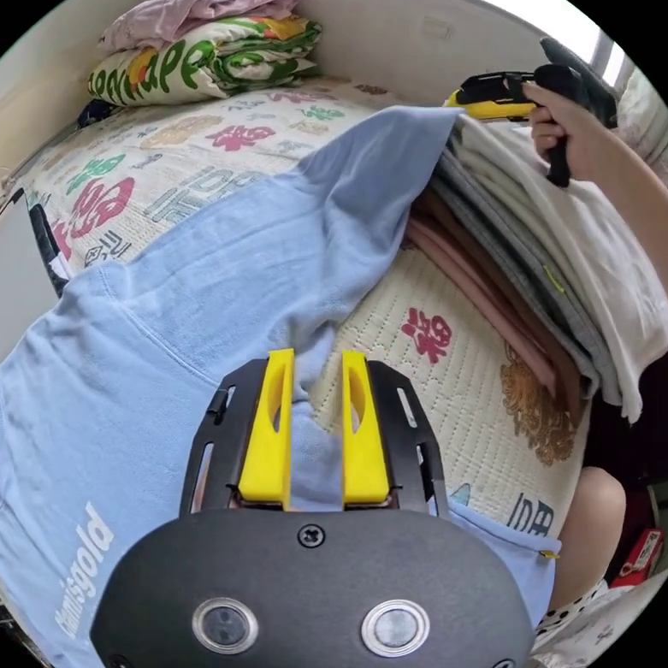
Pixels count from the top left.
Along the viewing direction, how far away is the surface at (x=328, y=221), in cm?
Somewhere near 41.6 centimeters.
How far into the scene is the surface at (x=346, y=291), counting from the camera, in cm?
The surface at (x=346, y=291) sits about 35.8 centimeters away.
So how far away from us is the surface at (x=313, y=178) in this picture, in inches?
Somewhere near 18.7 inches.
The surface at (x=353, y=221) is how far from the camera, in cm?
Depth: 42.1 centimeters.
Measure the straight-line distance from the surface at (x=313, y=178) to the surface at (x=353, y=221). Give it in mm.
It comes to 169 millimeters.
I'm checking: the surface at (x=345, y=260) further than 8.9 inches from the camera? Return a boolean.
True
